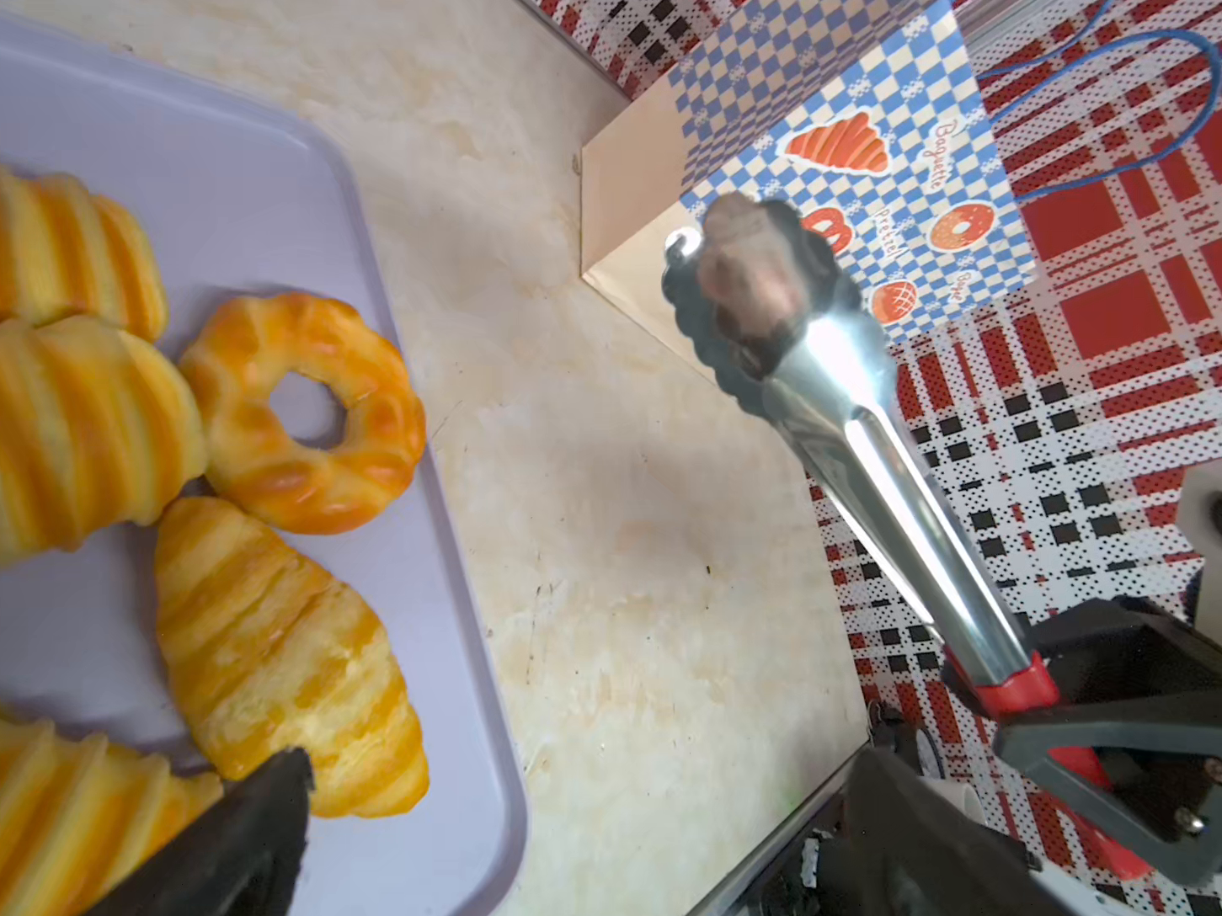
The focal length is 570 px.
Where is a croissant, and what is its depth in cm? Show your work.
Position in the image: (283, 652)
Edge pixels: (221, 498), (334, 818)
Size in pixels = √((334 - 221)² + (818 - 498)²) = 339 px
Real size ≈ 11.6 cm
Distance from the camera = focal length · real size / size in pixels = 570 · 11.6 / 339 = 19.5 cm
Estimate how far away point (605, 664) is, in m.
0.369
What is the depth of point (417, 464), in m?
0.282
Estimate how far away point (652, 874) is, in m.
0.348
